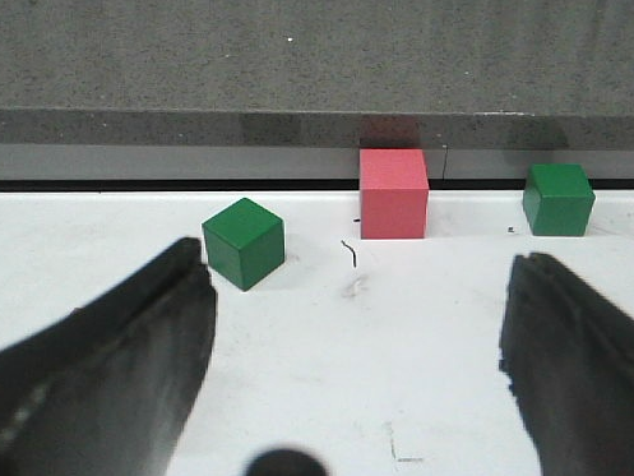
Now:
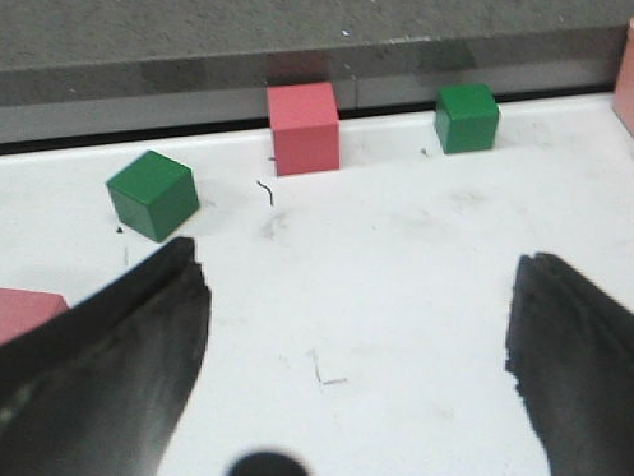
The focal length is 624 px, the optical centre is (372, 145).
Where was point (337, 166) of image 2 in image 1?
[422, 235]
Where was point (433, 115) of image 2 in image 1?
[522, 194]
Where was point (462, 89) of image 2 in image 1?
[554, 168]
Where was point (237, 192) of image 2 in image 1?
[321, 248]
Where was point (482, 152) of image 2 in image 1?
[573, 237]
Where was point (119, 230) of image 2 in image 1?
hidden
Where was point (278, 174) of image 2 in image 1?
[363, 236]
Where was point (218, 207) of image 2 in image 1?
[303, 262]
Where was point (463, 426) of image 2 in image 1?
out of view
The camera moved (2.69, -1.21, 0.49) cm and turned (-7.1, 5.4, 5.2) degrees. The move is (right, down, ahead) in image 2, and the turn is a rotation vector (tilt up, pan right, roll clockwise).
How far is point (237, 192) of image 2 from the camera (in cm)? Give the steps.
Same point in image 1: (321, 248)
Lens distortion: small
Without the rotation = (321, 248) rotated by (7.1, -5.4, -5.2) degrees = (268, 177)
Parallax in x = 268 - 237 = 31 px
Pixels from centre = 268 - 372 = -104 px
Depth = (focal length · move right - pixels from centre · move ahead) / parallax = (624 · 2.69 - (-104) · 0.49) / 31 = (1678.56 - (-50.96)) / 31 = 1729.52 / 31 = 55.8 cm
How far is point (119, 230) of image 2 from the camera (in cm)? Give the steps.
Same point in image 1: hidden, so can't triangulate
Depth ≈ 52.3 cm
